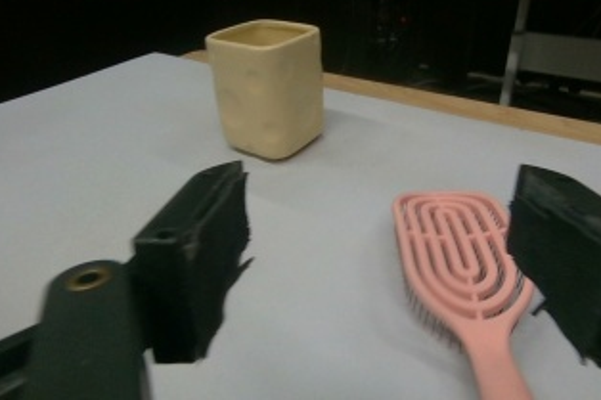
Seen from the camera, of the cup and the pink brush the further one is the cup.
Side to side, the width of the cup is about 10 cm.
